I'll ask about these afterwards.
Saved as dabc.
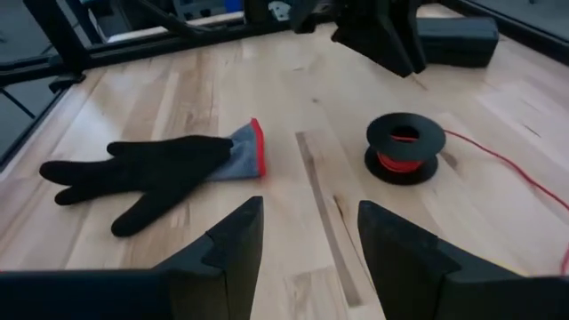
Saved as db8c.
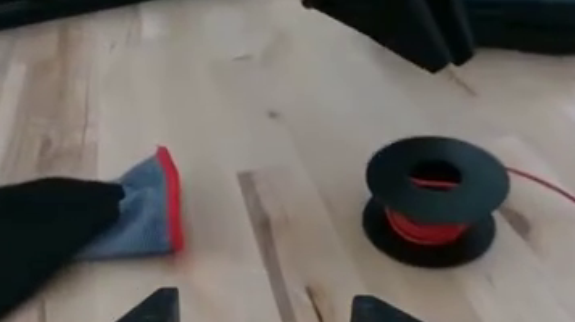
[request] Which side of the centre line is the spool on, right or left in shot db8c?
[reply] right
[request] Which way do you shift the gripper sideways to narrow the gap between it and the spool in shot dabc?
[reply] right
